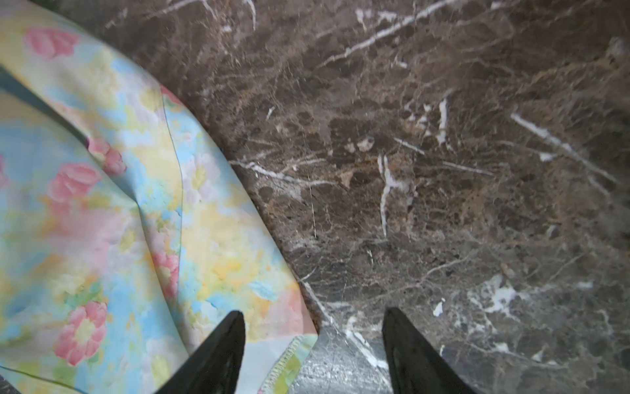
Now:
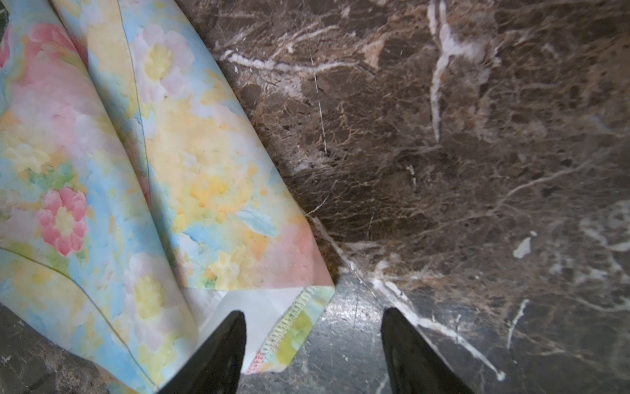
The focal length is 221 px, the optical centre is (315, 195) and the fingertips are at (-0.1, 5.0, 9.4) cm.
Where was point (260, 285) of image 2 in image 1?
[265, 337]
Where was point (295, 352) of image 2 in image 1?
[287, 388]
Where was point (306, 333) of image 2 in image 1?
[296, 372]
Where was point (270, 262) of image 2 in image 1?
[272, 319]
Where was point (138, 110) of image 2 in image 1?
[180, 206]
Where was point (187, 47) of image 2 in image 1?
[215, 165]
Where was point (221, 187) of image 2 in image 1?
[237, 266]
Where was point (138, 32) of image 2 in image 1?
[191, 158]
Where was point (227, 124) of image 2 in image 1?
[243, 221]
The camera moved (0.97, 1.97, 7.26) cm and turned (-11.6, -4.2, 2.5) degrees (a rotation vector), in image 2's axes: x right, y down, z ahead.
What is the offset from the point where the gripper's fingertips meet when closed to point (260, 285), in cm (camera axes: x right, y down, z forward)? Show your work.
Match in image 1: (265, 337)
Lens distortion: small
Without the rotation = (265, 337) rotated by (11.6, 4.2, -2.5) degrees = (290, 281)
Shift in x = 290 - 260 = 30 px
Pixels from centre = 290 - 315 = -25 px
Depth = (focal length * move right - pixels from centre * move ahead) / shift = (221 * 0.97 - (-25) * 7.26) / 30 = (214.37 - (-181.5)) / 30 = 395.87 / 30 = 13.2 cm
Right of the camera ~ -3.2 cm
Down from the camera ~ 5.0 cm
Offset = (right, down, depth) - fingertips = (-3.2, 5.0, 13.2) - (-0.1, 5.0, 9.4) = (-3.1, 0.0, 3.8) cm
Between the fingers? no
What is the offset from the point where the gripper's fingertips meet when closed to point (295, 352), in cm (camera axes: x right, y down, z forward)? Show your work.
Match in image 1: (287, 388)
Lens distortion: small, but non-square pixels can throw off triangulation
Depth ~ 13.4 cm
Right of the camera ~ -1.2 cm
Down from the camera ~ 8.9 cm
Offset = (right, down, depth) - fingertips = (-1.2, 8.9, 13.4) - (-0.1, 5.0, 9.4) = (-1.1, 3.9, 4.0) cm
Between the fingers? no
